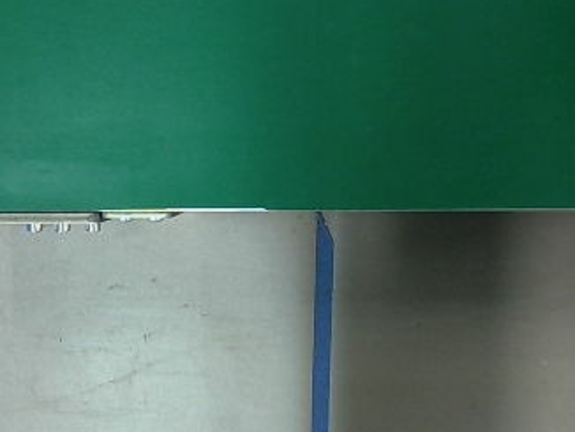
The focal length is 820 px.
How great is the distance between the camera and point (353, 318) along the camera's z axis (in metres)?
0.46

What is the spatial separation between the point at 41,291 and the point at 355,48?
224 mm

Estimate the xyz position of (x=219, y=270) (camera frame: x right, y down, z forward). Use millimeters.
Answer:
(-38, 31, 461)

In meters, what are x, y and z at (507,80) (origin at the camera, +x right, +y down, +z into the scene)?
(0.100, -0.062, 0.384)

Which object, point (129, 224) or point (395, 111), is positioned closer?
point (395, 111)

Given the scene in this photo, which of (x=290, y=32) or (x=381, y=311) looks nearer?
(x=290, y=32)

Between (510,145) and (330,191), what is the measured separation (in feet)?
0.28

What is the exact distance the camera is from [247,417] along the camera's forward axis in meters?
0.47

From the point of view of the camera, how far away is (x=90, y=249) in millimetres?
461

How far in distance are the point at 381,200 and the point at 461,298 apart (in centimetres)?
10.5

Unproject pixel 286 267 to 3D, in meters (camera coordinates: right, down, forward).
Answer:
(-0.001, 0.029, 0.460)

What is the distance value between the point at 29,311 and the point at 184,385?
9.9 cm

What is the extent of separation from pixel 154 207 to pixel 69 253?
3.87 inches

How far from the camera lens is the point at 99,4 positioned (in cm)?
38.4

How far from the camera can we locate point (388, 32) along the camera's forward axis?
383mm

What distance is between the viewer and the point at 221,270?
461 mm

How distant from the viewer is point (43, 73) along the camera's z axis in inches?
15.20

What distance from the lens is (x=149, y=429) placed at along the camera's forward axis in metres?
0.47

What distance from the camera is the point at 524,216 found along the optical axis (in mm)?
455

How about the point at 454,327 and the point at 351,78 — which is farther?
the point at 454,327

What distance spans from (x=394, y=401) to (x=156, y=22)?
0.797ft
